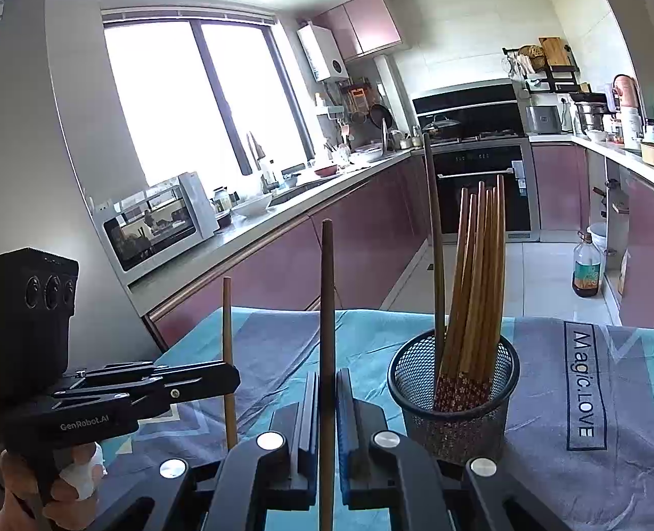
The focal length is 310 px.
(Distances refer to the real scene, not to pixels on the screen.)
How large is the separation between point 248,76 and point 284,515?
2.354 meters

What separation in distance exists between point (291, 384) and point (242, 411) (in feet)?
0.228

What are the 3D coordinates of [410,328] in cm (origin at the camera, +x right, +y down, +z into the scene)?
(10.5, 7.8, 37.6)

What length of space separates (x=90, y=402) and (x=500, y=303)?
24.4 centimetres

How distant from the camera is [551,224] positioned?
1.823 m

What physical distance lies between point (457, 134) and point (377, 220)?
111.1cm

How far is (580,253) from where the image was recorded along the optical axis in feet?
4.008

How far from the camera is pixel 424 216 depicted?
2.321 metres

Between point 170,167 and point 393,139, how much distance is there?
1.750 metres

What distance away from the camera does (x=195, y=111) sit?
152.9cm

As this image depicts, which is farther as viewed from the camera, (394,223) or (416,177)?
(416,177)

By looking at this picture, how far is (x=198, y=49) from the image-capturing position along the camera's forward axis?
1.499 metres

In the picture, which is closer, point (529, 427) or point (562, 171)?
point (529, 427)

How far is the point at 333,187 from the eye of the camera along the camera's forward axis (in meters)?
1.342

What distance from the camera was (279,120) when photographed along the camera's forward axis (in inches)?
84.22

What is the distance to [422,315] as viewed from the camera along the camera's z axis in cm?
38.8

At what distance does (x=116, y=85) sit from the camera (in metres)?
1.003

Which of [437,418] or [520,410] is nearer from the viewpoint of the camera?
[437,418]

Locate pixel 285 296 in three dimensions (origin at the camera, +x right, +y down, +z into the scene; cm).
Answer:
(-14.1, 10.5, 106.4)

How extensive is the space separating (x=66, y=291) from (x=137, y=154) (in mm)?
1292

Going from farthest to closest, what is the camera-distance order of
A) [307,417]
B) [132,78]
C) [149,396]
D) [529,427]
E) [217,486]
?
1. [132,78]
2. [529,427]
3. [149,396]
4. [307,417]
5. [217,486]

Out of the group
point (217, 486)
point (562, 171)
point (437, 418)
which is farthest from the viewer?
point (562, 171)

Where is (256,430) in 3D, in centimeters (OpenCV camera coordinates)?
(-7.7, 17.5, 29.6)
